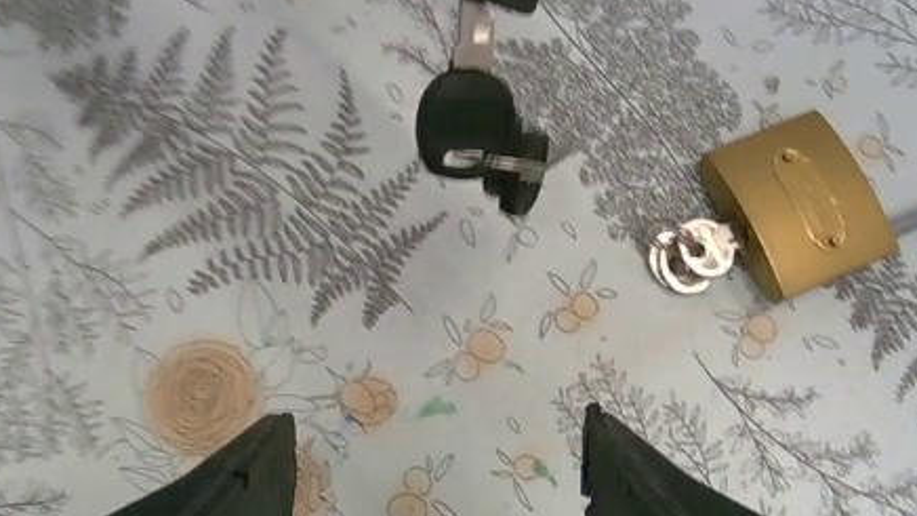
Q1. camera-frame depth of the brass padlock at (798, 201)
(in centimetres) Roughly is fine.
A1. 27

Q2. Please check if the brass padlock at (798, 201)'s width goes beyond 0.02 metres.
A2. yes

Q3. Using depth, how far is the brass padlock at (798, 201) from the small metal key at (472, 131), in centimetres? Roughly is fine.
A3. 15

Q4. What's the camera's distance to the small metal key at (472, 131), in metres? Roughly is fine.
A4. 0.17

